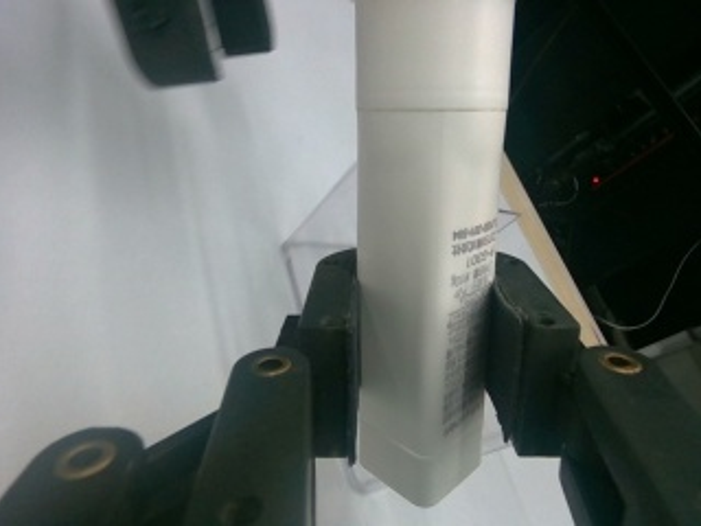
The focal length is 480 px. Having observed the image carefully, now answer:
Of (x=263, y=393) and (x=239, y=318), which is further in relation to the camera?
(x=239, y=318)

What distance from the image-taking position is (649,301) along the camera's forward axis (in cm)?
177.1

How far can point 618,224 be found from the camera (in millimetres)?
1742

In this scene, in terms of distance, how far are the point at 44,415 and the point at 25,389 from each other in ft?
0.03

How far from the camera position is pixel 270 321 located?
219 millimetres

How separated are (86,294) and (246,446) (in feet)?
0.50

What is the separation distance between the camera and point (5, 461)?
14.1 cm

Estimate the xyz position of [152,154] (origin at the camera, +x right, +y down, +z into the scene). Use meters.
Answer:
(-0.094, -0.051, 0.231)

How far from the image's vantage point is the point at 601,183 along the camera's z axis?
186.2 centimetres

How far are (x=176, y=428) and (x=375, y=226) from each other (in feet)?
0.42

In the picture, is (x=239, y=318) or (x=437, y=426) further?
(x=239, y=318)

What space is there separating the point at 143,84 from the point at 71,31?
0.04m

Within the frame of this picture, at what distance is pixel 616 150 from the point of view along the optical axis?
178.9 centimetres

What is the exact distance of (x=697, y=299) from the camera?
1.63 m

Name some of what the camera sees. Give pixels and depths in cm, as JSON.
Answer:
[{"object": "white tube", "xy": [428, 272], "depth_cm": 8.0}]

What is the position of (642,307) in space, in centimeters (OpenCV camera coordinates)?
(114.1, 17.6, 179.0)

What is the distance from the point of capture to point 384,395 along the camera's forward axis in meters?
0.09

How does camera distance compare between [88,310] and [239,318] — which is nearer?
[88,310]
